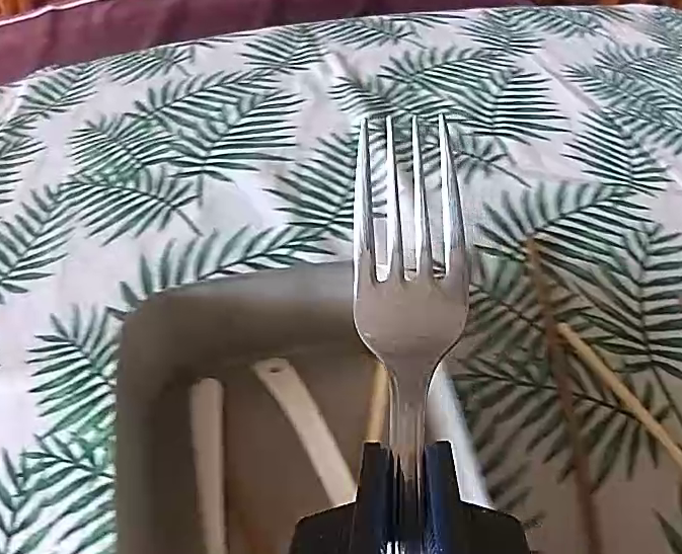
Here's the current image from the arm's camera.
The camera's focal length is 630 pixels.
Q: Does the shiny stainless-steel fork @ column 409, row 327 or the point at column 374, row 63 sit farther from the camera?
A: point at column 374, row 63
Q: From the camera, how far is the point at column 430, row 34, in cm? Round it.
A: 55
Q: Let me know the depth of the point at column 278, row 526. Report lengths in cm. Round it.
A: 23
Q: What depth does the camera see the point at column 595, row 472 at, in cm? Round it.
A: 24
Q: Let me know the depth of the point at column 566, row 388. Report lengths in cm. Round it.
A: 28
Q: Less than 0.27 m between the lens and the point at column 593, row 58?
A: no
